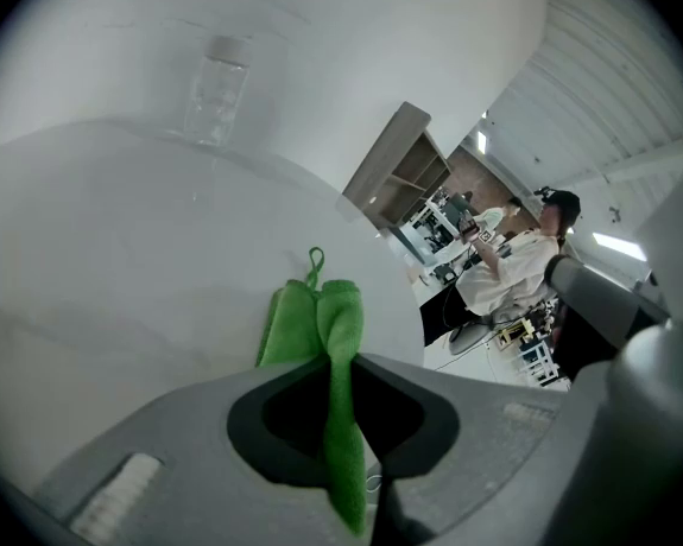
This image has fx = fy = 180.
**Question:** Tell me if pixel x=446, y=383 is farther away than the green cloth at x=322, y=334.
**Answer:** Nope.

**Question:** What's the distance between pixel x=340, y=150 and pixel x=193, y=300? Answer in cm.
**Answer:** About 65.4 centimetres.

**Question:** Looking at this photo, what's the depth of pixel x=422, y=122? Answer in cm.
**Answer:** About 48.5 centimetres.

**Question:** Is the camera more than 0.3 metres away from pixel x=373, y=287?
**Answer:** Nope.

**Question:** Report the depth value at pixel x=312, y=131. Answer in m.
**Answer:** About 0.430 metres.

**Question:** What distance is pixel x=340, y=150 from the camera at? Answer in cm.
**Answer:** About 55.6 centimetres.

